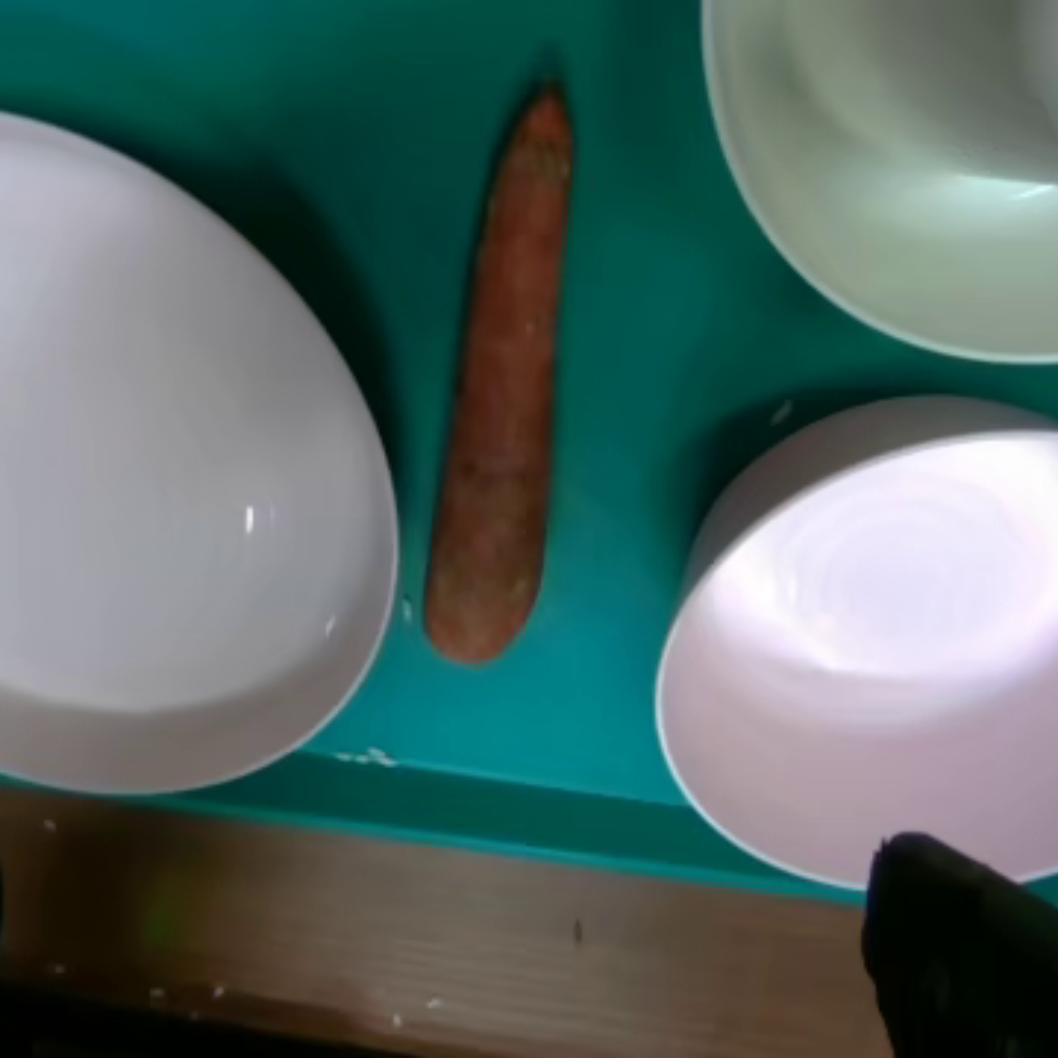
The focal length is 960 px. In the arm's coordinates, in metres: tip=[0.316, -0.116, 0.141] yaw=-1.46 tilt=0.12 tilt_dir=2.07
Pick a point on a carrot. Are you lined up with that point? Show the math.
Carrot: at (495, 498)
Going straight down, the gripper lands at: (496, 408)
Gap right in the image ≈ 0.001 m
Gap up in the image ≈ -0.020 m
Image right, in the arm's axes = (cos(yaw), sin(yaw)) = (cos(-1.46), sin(-1.46)) = (0.111, -0.994)
Image up, in the arm's axes = (-sin(yaw), cos(yaw)) = (0.994, 0.111)
Move = gap right × image right + gap up × image up = 0.001 × (0.111, -0.994) + (-0.020) × (0.994, 0.111) = (-0.020, -0.003) m
Target = tip + move = (0.316, -0.116) + (-0.020, -0.003) = (0.296, -0.119) m
Length of the move = √((-0.020)² + (-0.003)²) = 0.02022 m
Lined up (within 0.02 m)? 0.02022 ≥ 0.02, so no
